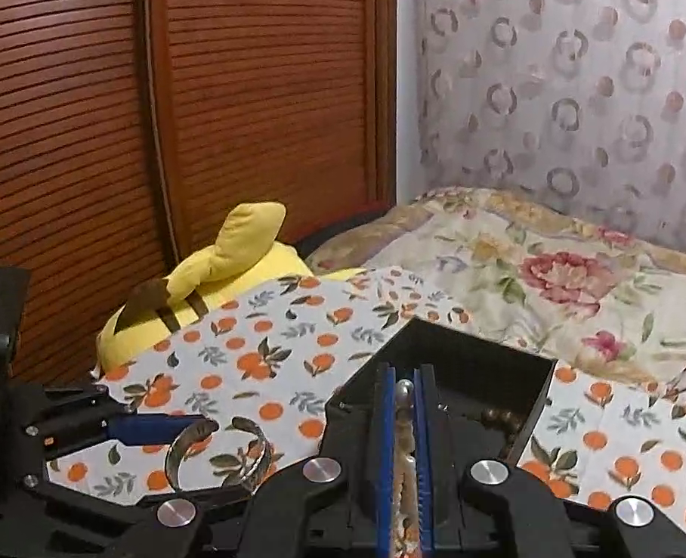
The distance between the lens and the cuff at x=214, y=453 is 347mm.
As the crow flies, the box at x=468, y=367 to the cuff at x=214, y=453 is 221mm.
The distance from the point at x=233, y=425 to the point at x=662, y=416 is 370mm.
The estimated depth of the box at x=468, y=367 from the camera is 376mm.
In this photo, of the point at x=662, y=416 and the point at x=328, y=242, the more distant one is the point at x=328, y=242.
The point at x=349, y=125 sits 1308mm from the camera.
